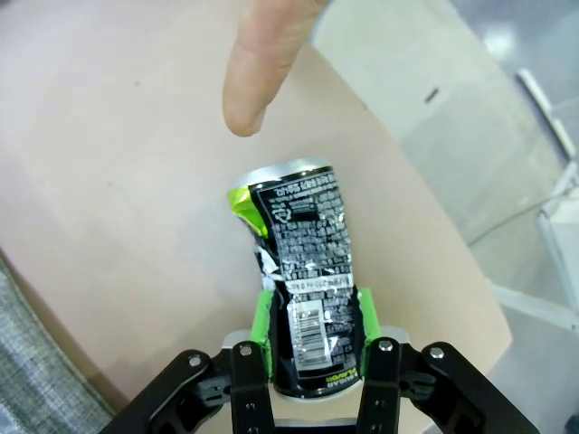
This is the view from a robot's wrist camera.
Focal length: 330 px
- Less than 0.33 metres from the camera: is that where the crushed dark can near column 303, row 262 is?
- yes
- Determine whether the surface at column 194, row 356 or the surface at column 531, row 323 is closer to the camera. Answer in a sentence.
- In the comparison between the surface at column 194, row 356 and the surface at column 531, row 323, the closer to the camera is the surface at column 194, row 356.
- depth of the surface at column 50, row 112
Answer in metres. Answer in a sentence.
- The distance between the lens and the surface at column 50, row 112 is 0.17 metres.
- What depth would a depth sensor at the camera report for the surface at column 68, row 408 (metres)? Answer in a sentence.
- The photo places the surface at column 68, row 408 at a depth of 0.14 metres.
- Which is the more faraway one, the surface at column 24, row 154 or the surface at column 534, row 48? Answer in a sentence.
- As for the surface at column 24, row 154 and the surface at column 534, row 48, the farther away is the surface at column 534, row 48.
- What's the depth to the surface at column 44, row 80 (metres)? Answer in a sentence.
- From the lens, the surface at column 44, row 80 is about 0.17 metres away.
- Give me the direct distance from the surface at column 68, row 408 to the surface at column 194, row 356. Answer in metres. Answer in a sentence.
- The real-world distance between the surface at column 68, row 408 and the surface at column 194, row 356 is approximately 0.11 metres.
